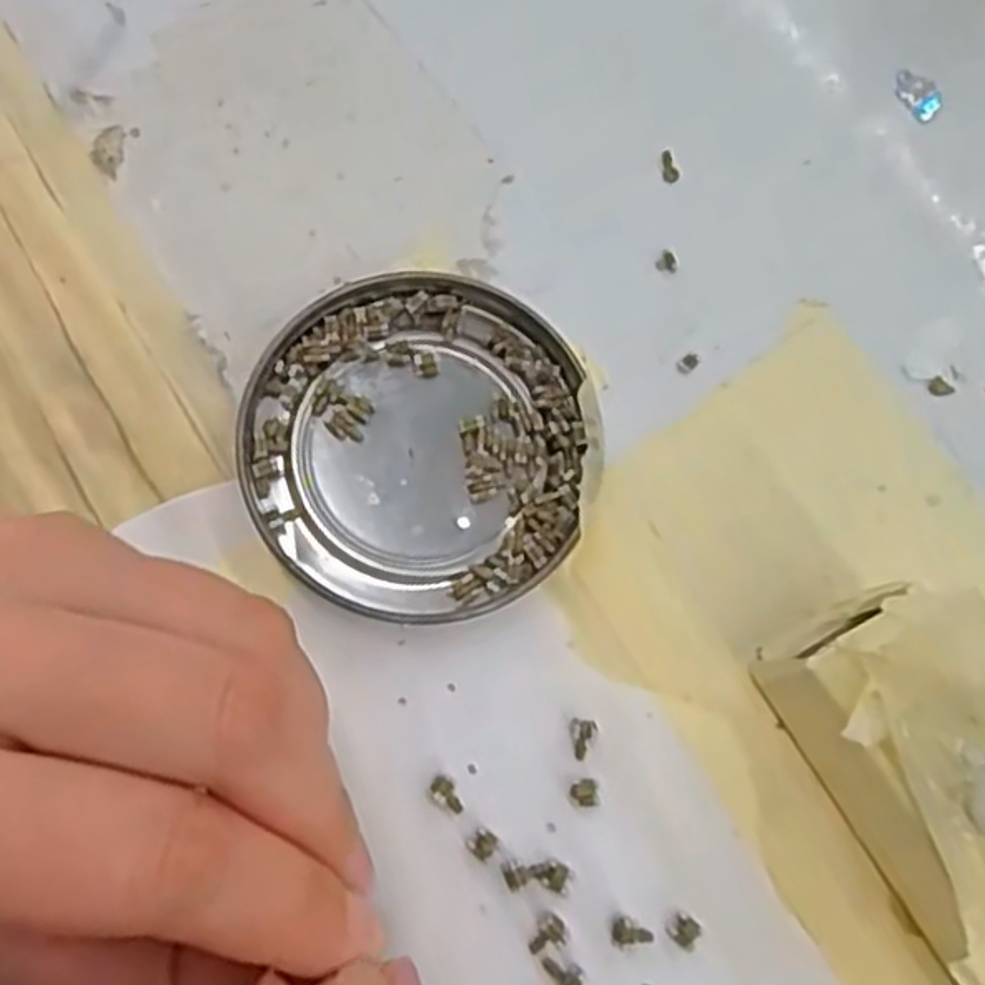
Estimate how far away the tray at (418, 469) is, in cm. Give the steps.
Opposite edges: (235, 449), (601, 449)
Physical size ≈ 8.4 cm
Size in pixels = 601 - 235 = 366 px
Focal length ≈ 1060 px
Depth = focal length × physical size / size in pixels = 1060 × 8.4 / 366 = 24.3 cm
